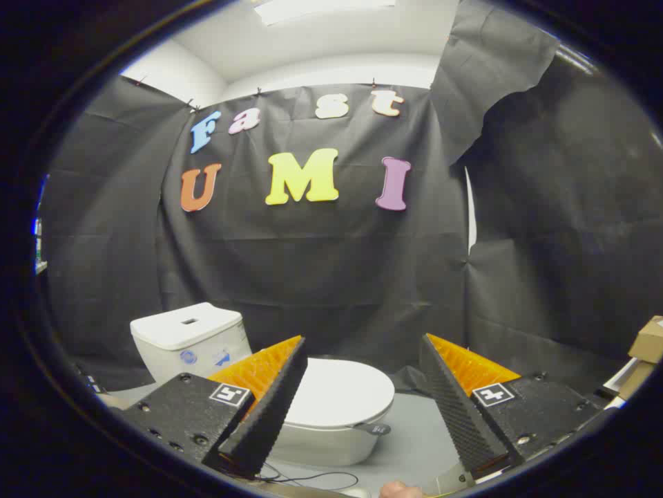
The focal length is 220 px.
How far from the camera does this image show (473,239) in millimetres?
835

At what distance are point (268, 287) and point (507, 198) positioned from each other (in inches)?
46.32

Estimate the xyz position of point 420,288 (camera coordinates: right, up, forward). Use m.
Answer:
(0.418, -0.217, 0.977)

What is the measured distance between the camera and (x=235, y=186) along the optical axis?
113.0 cm

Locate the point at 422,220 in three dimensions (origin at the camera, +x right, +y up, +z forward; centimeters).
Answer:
(42.9, 15.6, 99.2)

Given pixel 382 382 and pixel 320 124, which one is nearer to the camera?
pixel 382 382

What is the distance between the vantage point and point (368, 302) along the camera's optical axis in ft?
3.482

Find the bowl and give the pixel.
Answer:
[327,443]

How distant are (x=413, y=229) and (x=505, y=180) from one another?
1.715 feet

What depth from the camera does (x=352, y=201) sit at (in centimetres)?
105.9

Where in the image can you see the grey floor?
[416,443]

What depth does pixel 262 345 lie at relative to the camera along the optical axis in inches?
44.51

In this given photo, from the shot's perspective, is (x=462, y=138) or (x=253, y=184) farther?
(x=253, y=184)

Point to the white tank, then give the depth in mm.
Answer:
(190,338), 429 mm

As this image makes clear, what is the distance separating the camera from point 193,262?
3.843 feet

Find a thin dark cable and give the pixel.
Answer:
(320,477)

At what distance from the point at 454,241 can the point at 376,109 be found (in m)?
0.946

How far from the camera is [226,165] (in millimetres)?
1135

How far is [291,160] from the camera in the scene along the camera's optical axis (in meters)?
1.092

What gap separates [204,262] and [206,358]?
2.874 ft
